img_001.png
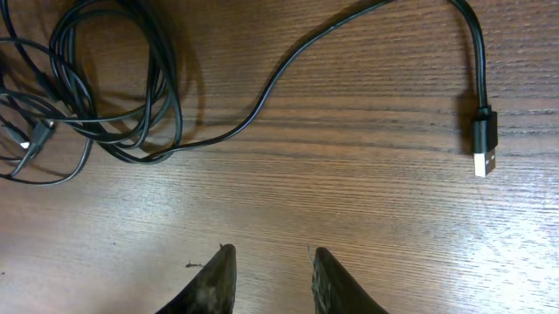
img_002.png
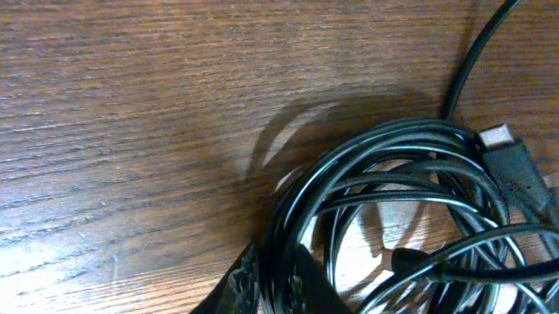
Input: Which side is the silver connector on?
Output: right
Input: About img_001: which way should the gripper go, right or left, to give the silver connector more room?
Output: left
